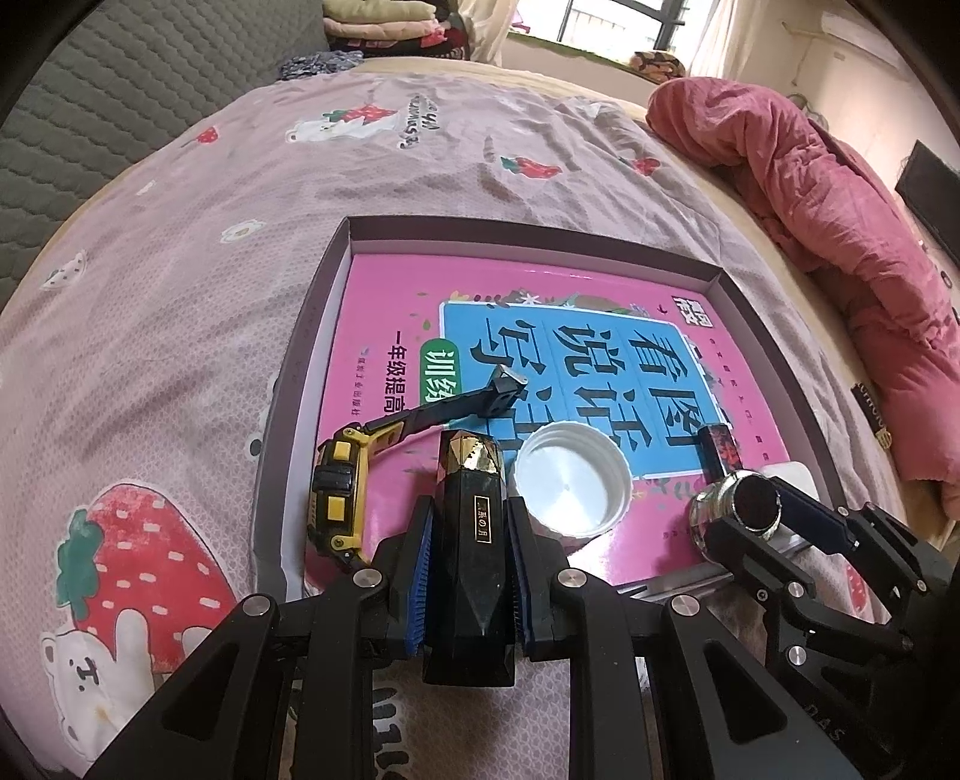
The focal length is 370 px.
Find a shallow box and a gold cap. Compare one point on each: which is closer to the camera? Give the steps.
Shallow box: pixel (300, 360), depth ≈ 14.8 cm
Gold cap: pixel (474, 456), depth ≈ 11.9 cm
Compare the depths: 11.9 < 14.8
Closer: gold cap
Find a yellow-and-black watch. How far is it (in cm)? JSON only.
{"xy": [339, 486], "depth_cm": 10.0}
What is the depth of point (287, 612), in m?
0.067
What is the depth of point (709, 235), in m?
0.359
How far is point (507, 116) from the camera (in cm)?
44.2
